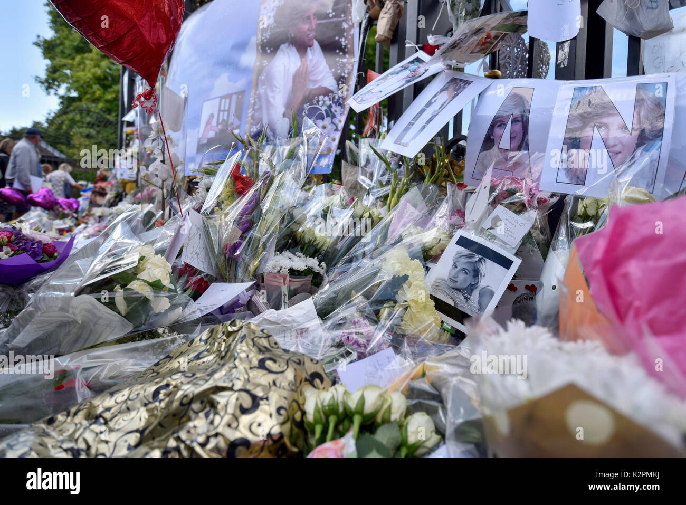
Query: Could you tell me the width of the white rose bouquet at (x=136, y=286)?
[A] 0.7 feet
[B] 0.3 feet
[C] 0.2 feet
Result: A
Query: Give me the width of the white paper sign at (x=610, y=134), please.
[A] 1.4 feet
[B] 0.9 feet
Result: A
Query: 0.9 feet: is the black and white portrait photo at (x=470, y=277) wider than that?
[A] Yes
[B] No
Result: B
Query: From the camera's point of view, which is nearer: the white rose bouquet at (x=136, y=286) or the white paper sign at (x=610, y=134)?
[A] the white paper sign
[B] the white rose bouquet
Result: B
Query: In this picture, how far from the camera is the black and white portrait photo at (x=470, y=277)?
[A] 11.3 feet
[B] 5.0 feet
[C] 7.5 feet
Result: B
